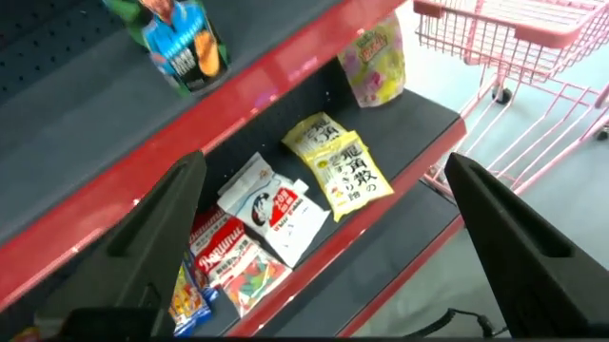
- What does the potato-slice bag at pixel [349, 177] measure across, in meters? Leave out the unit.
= 0.125
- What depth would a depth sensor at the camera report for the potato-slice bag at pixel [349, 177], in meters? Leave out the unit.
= 0.678
